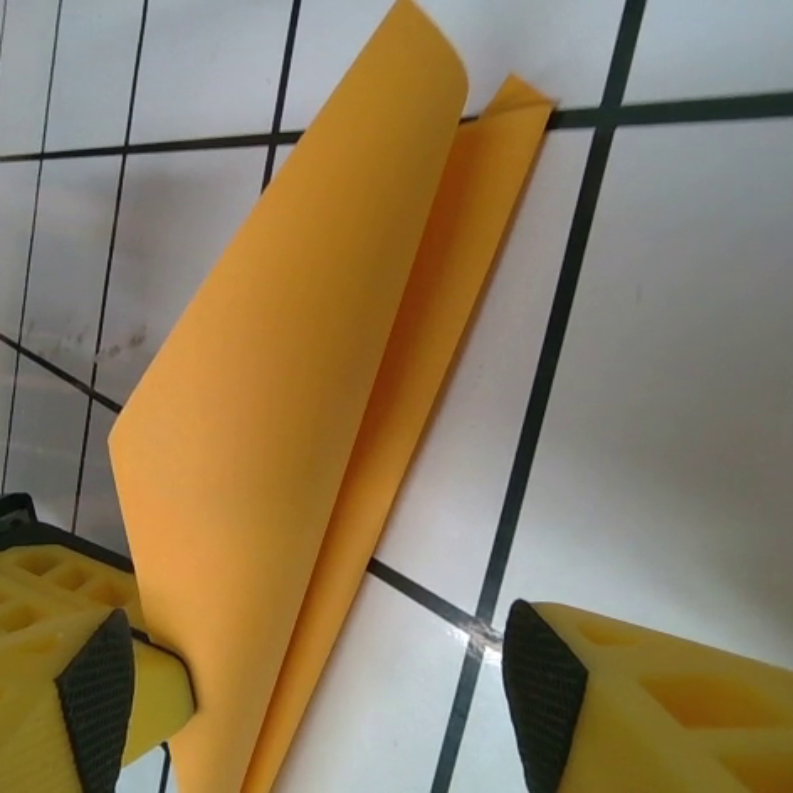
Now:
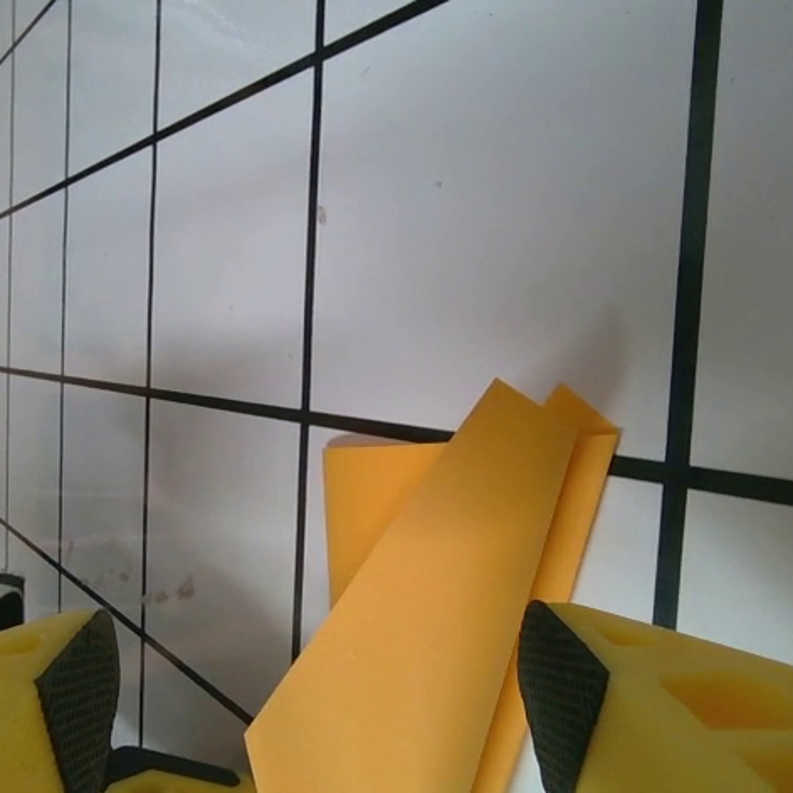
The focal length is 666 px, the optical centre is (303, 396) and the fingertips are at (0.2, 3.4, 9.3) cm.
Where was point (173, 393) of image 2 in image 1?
[150, 145]
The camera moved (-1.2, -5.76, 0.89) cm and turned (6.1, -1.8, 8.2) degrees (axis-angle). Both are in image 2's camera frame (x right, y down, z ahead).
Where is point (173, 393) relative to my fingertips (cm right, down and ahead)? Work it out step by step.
Same point in image 1: (150, 145)
Lens distortion: small
Without the rotation = (150, 145) rotated by (-6.1, 1.8, -8.2) degrees = (148, 246)
Parallax in y = 246 - 393 = -147 px
Pixels from centre = 246 - 396 = -150 px
Depth = (focal length * move down - pixels from centre * move ahead) / parallax = (666 * (-5.76) - (-150) * 0.89) / (-147) = (-3836.16 - (-133.5)) / (-147) = -3702.66 / (-147) = 25.2 cm
Right of the camera = (x - centre x) * depth / focal length = (173 - 303) * 25.2 / 666 = -4.9 cm
Down from the camera = (y - centre y) * depth / focal length = (393 - 396) * 25.2 / 666 = -0.1 cm
From the fingertips = (right, down, depth) - fingertips = (-4.9, -0.1, 25.2) - (0.2, 3.4, 9.3) = (-5.1, -3.5, 15.9) cm
If I closed now, would that point be between the fingertips? no
